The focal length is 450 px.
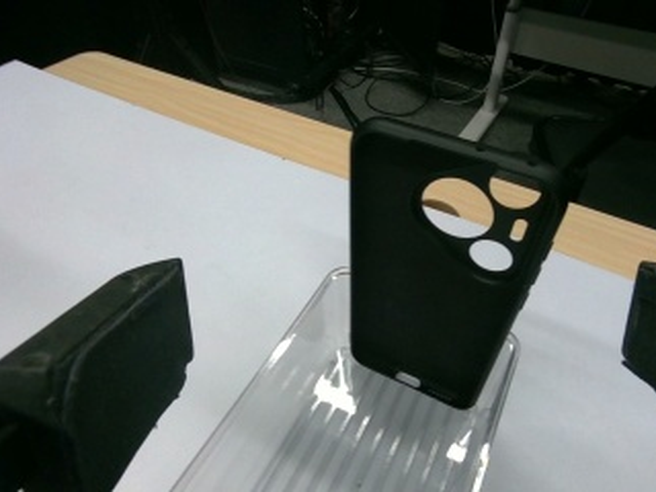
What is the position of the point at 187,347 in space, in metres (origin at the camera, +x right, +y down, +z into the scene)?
(-0.026, 0.019, 0.086)

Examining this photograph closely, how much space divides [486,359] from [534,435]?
0.244 ft

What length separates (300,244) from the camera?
13.72 inches

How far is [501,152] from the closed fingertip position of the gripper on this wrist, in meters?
0.058

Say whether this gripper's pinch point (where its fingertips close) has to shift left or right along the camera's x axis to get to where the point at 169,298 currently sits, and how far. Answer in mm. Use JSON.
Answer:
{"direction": "left", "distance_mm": 46}

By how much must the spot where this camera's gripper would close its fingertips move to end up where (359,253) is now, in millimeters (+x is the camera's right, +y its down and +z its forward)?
(-4, -3, 86)

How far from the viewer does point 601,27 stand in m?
1.276

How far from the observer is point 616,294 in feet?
0.988

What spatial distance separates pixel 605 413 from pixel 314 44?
1.694 meters

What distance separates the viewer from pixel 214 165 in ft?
1.382

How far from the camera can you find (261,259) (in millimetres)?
339

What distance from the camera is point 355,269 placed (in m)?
0.205

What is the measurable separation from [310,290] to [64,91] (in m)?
0.403

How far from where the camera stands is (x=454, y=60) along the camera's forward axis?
75.02 inches

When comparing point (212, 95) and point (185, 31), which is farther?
point (185, 31)

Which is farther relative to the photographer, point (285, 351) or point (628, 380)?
point (628, 380)

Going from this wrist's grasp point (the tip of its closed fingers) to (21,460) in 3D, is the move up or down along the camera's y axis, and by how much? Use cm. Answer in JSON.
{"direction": "down", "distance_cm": 2.0}

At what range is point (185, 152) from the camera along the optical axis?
43.6cm

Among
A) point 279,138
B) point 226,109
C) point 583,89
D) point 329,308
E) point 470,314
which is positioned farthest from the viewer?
point 583,89

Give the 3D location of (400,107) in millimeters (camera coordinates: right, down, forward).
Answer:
(280, -530, 1684)

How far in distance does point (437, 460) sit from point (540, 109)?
1723 mm

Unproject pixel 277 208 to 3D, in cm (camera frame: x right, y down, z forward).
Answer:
(-4.1, -3.2, 37.8)

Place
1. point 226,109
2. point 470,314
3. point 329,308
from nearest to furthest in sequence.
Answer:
point 470,314
point 329,308
point 226,109

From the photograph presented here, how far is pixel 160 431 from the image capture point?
0.256 metres

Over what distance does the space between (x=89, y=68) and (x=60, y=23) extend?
3.251 feet

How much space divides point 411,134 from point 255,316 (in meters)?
0.193

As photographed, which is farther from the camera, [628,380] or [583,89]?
[583,89]
